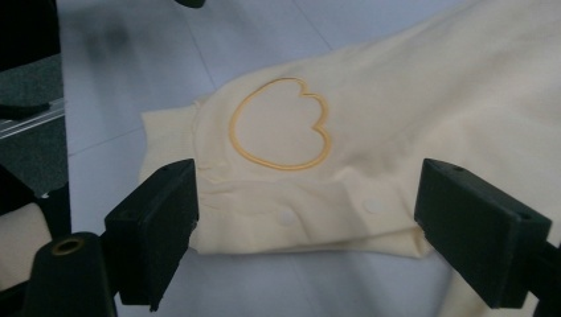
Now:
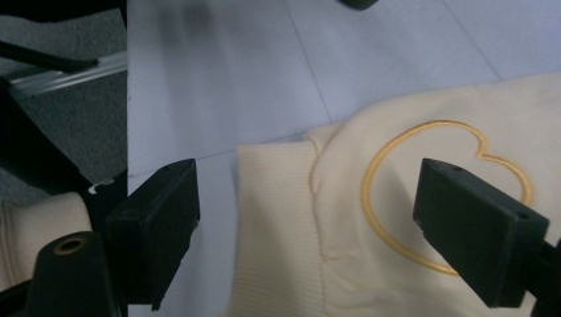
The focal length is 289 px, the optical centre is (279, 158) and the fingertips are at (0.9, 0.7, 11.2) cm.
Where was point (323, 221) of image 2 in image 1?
[198, 147]
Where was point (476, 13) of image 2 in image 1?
[318, 10]
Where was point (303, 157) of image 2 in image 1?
[189, 113]
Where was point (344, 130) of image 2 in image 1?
[216, 93]
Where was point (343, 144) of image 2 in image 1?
[213, 101]
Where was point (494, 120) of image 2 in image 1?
[313, 74]
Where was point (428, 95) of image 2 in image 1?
[276, 65]
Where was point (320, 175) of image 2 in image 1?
[198, 120]
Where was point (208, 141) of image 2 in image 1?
[129, 121]
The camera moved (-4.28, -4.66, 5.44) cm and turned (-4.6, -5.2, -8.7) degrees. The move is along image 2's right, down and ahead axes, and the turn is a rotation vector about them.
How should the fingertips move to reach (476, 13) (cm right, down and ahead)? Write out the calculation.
Match in image 1: (318, 10)
Lens distortion: small
Without the rotation = (318, 10) rotated by (4.6, 5.2, 8.7) degrees = (373, -14)
Parallax in x = 373 - 476 = -103 px
Pixels from centre = 373 - 279 = 94 px
Depth = (focal length * move right - pixels from centre * move ahead) / parallax = (289 * (-4.28) - 94 * 5.44) / (-103) = (-1236.92 - 511.36) / (-103) = -1748.28 / (-103) = 17.0 cm
Right of the camera = (x - centre x) * depth / focal length = (476 - 279) * 17.0 / 289 = 11.6 cm
Down from the camera = (y - centre y) * depth / focal length = (13 - 158) * 17.0 / 289 = -8.5 cm
Offset = (right, down, depth) - fingertips = (11.6, -8.5, 17.0) - (0.9, 0.7, 11.2) = (10.7, -9.2, 5.8) cm
Would closing now pinch that exact spot? no
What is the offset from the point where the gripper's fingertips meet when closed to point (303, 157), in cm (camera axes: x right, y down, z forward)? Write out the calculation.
Match in image 1: (189, 113)
Lens distortion: small
Without the rotation = (189, 113) rotated by (4.6, 5.2, 8.7) degrees = (225, 79)
Parallax in x = 225 - 303 = -78 px
Pixels from centre = 225 - 279 = -54 px
Depth = (focal length * move right - pixels from centre * move ahead) / parallax = (289 * (-4.28) - (-54) * 5.44) / (-78) = (-1236.92 - (-293.76)) / (-78) = -943.16 / (-78) = 12.1 cm
Right of the camera = (x - centre x) * depth / focal length = (303 - 279) * 12.1 / 289 = 1.0 cm
Down from the camera = (y - centre y) * depth / focal length = (157 - 158) * 12.1 / 289 = 0.0 cm
Offset = (right, down, depth) - fingertips = (1.0, 0.0, 12.1) - (0.9, 0.7, 11.2) = (0.1, -0.7, 0.9) cm
Would closing now pinch that exact spot? maybe
